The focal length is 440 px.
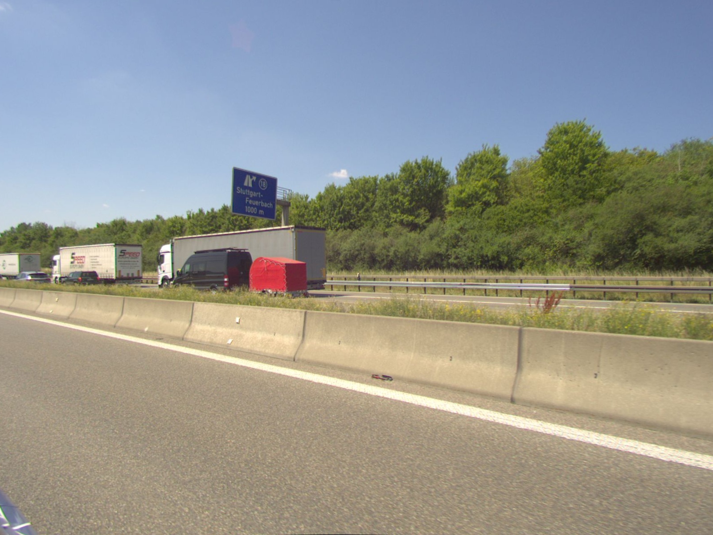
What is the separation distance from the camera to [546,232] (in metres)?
35.0

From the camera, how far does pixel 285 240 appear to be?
25275mm

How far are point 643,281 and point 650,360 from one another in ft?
80.3

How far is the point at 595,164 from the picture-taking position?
39.9 m

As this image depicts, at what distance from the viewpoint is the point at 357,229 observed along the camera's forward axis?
5347 centimetres

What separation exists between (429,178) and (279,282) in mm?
33814

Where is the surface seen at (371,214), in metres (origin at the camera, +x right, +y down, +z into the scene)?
(1.88, -6.46, 55.92)

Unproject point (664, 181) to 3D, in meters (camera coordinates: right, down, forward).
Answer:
(22.46, -6.13, 33.42)

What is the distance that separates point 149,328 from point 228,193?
81.3 feet

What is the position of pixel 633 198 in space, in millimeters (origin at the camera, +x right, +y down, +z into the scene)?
(18595, -4493, 30654)

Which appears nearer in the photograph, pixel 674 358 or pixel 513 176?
pixel 674 358

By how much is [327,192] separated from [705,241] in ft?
133

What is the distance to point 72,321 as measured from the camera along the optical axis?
1316 cm

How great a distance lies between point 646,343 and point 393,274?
102 feet

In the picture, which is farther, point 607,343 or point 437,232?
point 437,232

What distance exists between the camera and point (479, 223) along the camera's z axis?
38745 mm

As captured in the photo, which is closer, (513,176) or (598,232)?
(598,232)

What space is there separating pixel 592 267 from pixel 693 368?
30.7m

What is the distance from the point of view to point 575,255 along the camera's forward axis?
109 ft

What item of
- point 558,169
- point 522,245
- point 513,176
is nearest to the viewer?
point 522,245

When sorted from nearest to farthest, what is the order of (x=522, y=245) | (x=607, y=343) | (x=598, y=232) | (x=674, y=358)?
1. (x=674, y=358)
2. (x=607, y=343)
3. (x=598, y=232)
4. (x=522, y=245)

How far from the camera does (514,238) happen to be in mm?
36492

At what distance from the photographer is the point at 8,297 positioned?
61.7 ft
